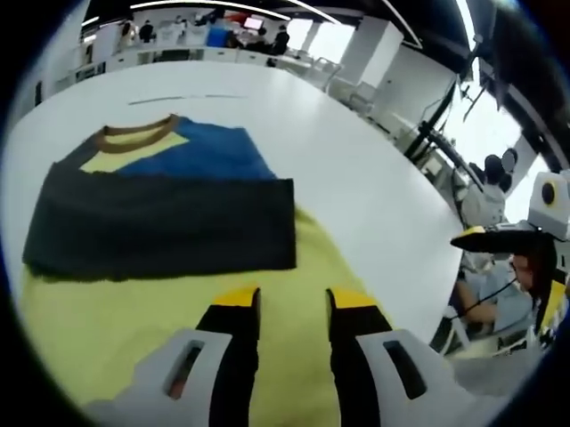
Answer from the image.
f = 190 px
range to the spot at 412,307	16 centimetres
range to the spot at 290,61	212 centimetres
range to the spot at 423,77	275 centimetres
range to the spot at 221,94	36 centimetres
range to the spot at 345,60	317 centimetres
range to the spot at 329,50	404 centimetres
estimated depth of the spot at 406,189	36 centimetres
